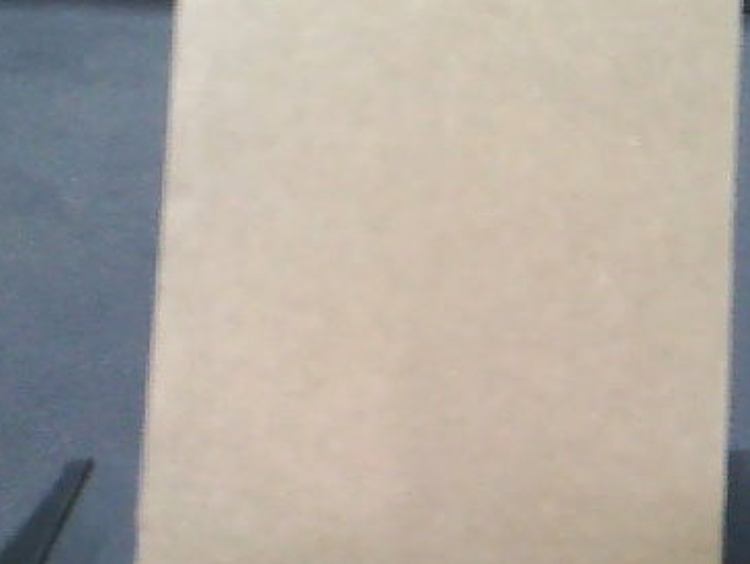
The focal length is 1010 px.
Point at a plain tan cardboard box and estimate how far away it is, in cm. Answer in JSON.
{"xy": [433, 513], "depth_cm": 8.9}
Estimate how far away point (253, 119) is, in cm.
9.2
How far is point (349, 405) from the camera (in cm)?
9.0
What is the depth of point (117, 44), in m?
1.025
